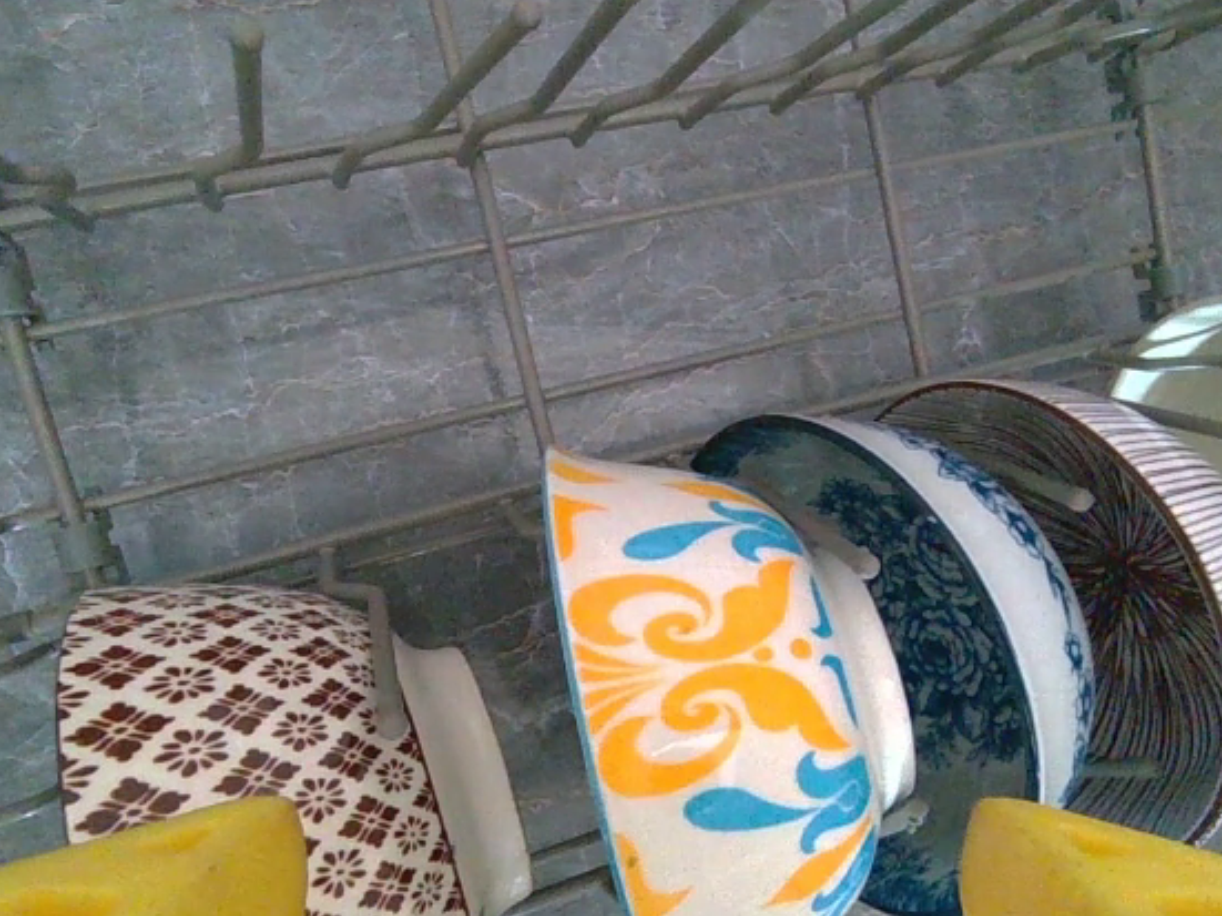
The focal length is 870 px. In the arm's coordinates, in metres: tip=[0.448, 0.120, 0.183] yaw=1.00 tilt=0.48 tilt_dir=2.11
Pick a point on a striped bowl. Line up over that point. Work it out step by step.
Striped bowl: at (1169, 586)
Where the gripper would land: (586, 751)
Error right in the picture: about 0.107 m
Error up in the picture: about 0.020 m
Picture right, in the arm's axes = (cos(yaw), sin(yaw)) = (cos(1.00), sin(1.00)) = (0.540, 0.841)
Picture up, in the arm's axes = (-sin(yaw), cos(yaw)) = (-0.841, 0.540)
Move = error right * picture right + error up * picture up = 0.107 * (0.540, 0.841) + 0.020 * (-0.841, 0.540) = (0.041, 0.101) m
Goal = tip + move = (0.448, 0.120) + (0.041, 0.101) = (0.489, 0.221) m
Length of the move = sqrt(0.041^2 + 0.101^2) = 0.109 m
Lined up to begin with (within 0.02 m)? 0.109 >= 0.02, so no
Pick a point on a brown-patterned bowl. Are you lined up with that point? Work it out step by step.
Brown-patterned bowl: at (249, 744)
Where the gripper would land: (586, 751)
Error right in the picture: about -0.049 m
Error up in the picture: about 0.000 m
Picture right, in the arm's axes = (cos(yaw), sin(yaw)) = (cos(1.00), sin(1.00)) = (0.540, 0.841)
Picture up, in the arm's axes = (-sin(yaw), cos(yaw)) = (-0.841, 0.540)
Move = error right * picture right + error up * picture up = -0.049 * (0.540, 0.841) + 0.000 * (-0.841, 0.540) = (-0.026, -0.041) m
Goal = tip + move = (0.448, 0.120) + (-0.026, -0.041) = (0.422, 0.079) m
Length of the move = sqrt((-0.026)^2 + (-0.041)^2) = 0.049 m
Lined up (within 0.02 m)? 0.049 >= 0.02, so no
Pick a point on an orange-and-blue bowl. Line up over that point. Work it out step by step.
Orange-and-blue bowl: at (715, 766)
Where the gripper would land: (586, 751)
Error right in the picture: about 0.019 m
Error up in the picture: about -0.004 m
Picture right, in the arm's axes = (cos(yaw), sin(yaw)) = (cos(1.00), sin(1.00)) = (0.540, 0.841)
Picture up, in the arm's axes = (-sin(yaw), cos(yaw)) = (-0.841, 0.540)
Move = error right * picture right + error up * picture up = 0.019 * (0.540, 0.841) + (-0.004) * (-0.841, 0.540) = (0.014, 0.014) m
Goal = tip + move = (0.448, 0.120) + (0.014, 0.014) = (0.462, 0.134) m
Length of the move = sqrt(0.014^2 + 0.014^2) = 0.01980 m
Lined up to begin with (within 0.02 m)? 0.01980 < 0.02, so yes
